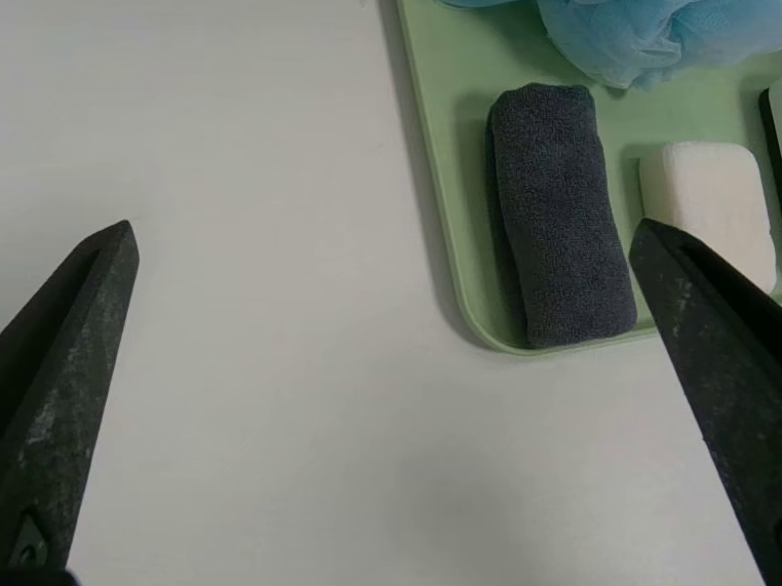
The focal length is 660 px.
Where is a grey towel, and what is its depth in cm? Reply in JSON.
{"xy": [552, 186], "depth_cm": 31.1}
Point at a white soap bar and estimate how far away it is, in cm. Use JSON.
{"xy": [702, 191], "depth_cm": 34.7}
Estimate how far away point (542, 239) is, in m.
0.310
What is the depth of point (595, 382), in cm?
34.5
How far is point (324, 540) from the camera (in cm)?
29.9
